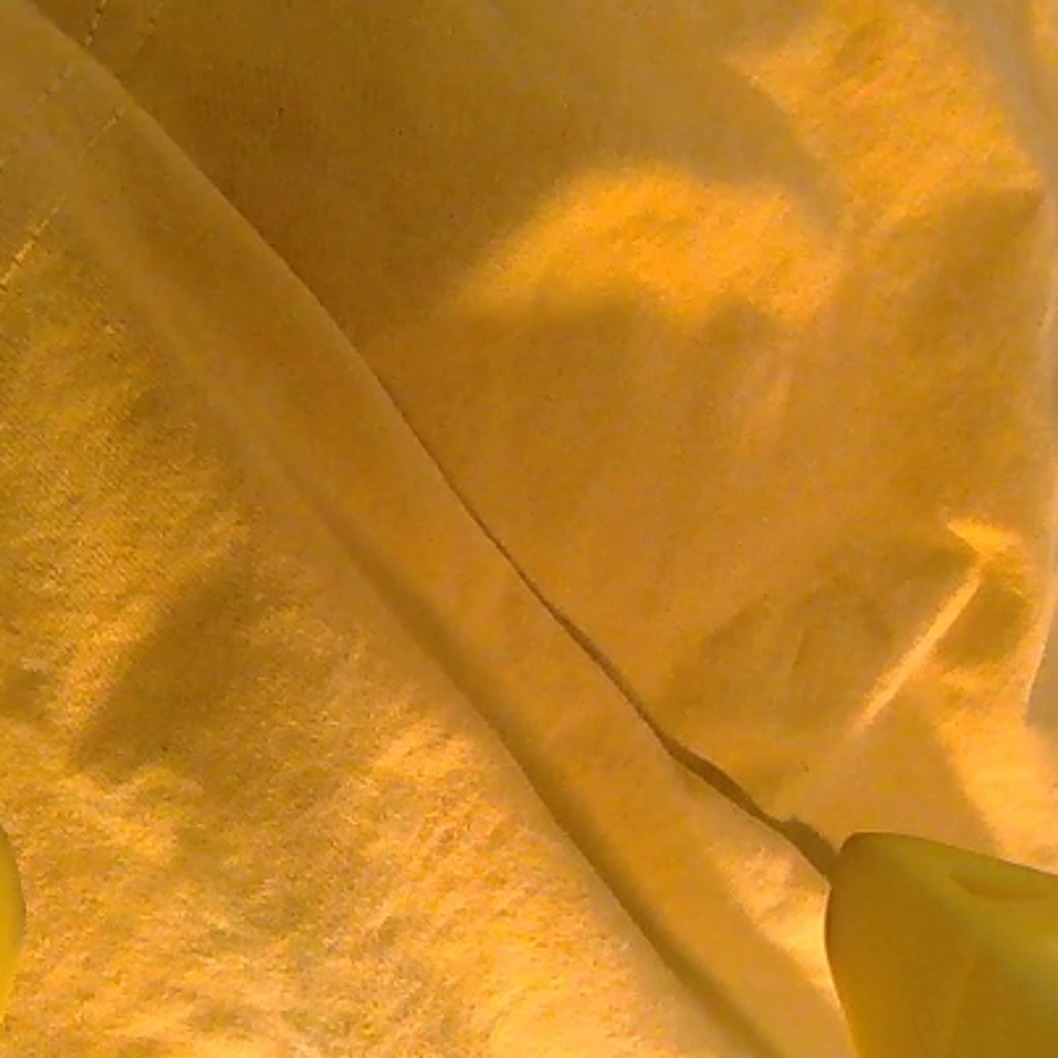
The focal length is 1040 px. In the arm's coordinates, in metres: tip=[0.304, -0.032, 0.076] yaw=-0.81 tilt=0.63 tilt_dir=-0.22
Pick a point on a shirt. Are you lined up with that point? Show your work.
Shirt: pixel (381, 392)
Where the gripper would land if lowered straight down: (224, 723)
Offset right in the image ≈ 0.027 m
Offset up in the image ≈ 0.042 m
Image right, in the arm's axes = (cos(yaw), sin(yaw)) = (cos(-0.81), sin(-0.81)) = (0.689, -0.724)
Image up, in the arm's axes = (-sin(yaw), cos(yaw)) = (0.724, 0.689)
Move = offset right × image right + offset up × image up = 0.027 × (0.689, -0.724) + 0.042 × (0.724, 0.689) = (0.049, 0.009) m
Target = tip + move = (0.304, -0.032) + (0.049, 0.009) = (0.353, -0.023) m
Length of the move = √(0.049² + 0.009²) = 0.050 m
Lined up (within 0.02 m)? 0.050 ≥ 0.02, so no
